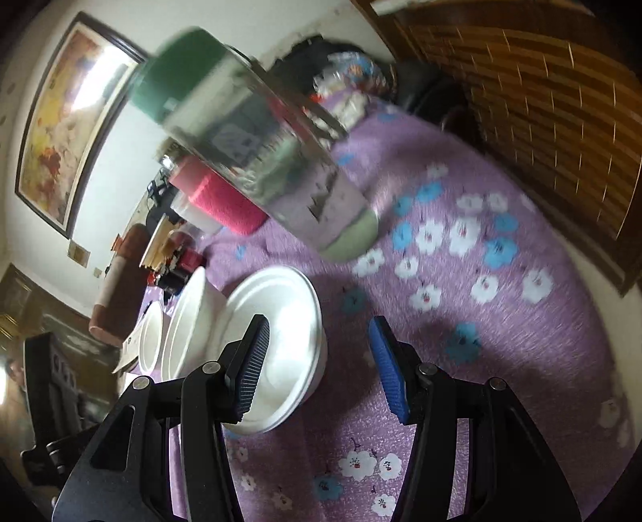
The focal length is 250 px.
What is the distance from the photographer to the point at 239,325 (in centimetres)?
21.7

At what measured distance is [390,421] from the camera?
0.125 meters

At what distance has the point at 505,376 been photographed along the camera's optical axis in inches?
3.70

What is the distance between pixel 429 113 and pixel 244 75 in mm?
901

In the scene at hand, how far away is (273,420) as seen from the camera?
122mm

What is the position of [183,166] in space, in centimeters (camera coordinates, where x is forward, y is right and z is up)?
(26.0, -16.8, 12.1)

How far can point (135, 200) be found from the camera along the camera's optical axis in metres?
1.528

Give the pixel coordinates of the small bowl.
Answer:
(280, 345)

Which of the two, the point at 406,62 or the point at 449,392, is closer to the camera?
the point at 449,392

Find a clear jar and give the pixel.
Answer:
[257,152]

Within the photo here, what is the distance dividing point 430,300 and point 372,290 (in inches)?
1.88

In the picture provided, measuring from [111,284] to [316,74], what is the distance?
1.784 metres

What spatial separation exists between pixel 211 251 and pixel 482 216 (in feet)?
1.411

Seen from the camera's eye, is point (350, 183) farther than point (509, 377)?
Yes

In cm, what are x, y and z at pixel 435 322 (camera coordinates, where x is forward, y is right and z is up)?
(14.0, 7.4, -3.7)

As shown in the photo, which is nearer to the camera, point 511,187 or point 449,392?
point 449,392

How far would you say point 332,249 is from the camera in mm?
200

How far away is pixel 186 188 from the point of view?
0.283m

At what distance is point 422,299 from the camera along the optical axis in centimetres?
15.4
